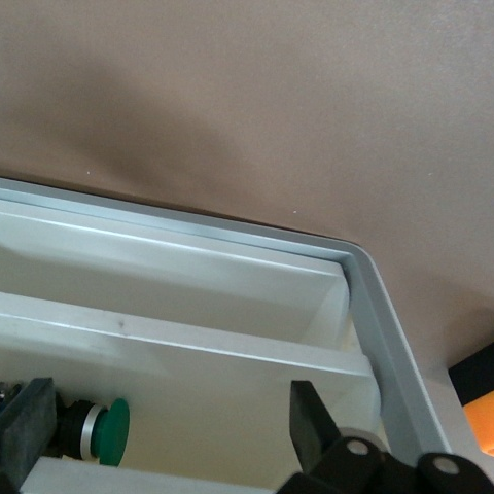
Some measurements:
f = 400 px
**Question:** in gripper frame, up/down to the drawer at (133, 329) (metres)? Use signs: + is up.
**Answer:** +0.025

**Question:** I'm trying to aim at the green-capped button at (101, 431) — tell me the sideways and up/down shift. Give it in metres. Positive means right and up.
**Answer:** -0.040, -0.036

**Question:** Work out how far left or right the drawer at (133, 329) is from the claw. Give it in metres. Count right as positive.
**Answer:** -0.019

